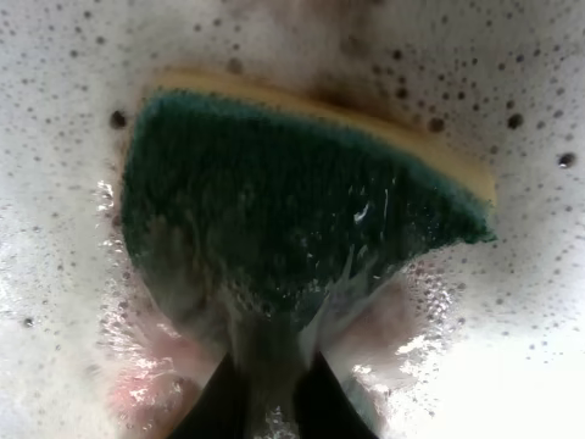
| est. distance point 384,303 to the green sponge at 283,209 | 0.035 metres |
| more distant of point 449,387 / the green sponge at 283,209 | Point 449,387 |
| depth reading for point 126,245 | 0.087 metres |
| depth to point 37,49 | 0.077 metres |
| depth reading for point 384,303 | 0.092 metres |
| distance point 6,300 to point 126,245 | 0.035 metres |
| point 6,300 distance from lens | 0.092 metres |
